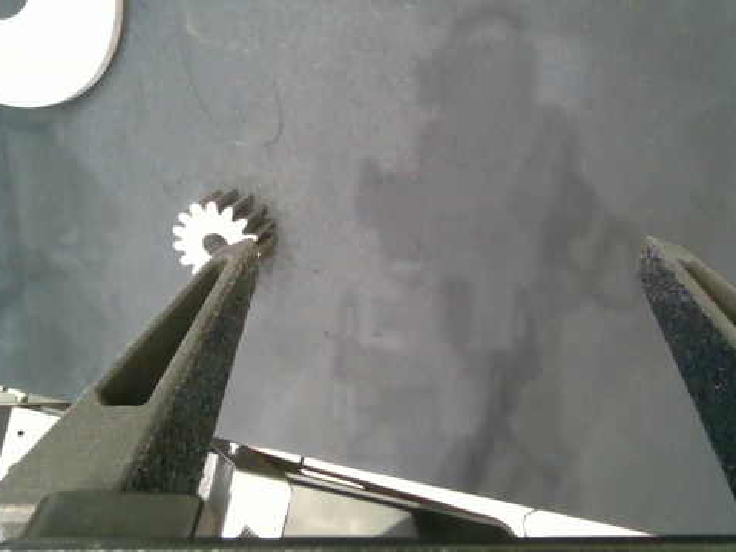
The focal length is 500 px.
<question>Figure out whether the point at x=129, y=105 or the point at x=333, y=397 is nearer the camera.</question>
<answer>The point at x=129, y=105.</answer>
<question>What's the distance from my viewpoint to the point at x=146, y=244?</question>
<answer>~33.0 cm.</answer>
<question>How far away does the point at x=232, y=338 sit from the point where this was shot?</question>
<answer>~11.3 cm.</answer>
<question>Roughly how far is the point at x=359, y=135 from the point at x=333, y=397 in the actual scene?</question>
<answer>~18.2 cm.</answer>
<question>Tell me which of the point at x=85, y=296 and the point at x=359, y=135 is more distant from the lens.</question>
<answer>The point at x=85, y=296.</answer>
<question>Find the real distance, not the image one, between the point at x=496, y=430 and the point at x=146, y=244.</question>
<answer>~26.4 cm.</answer>
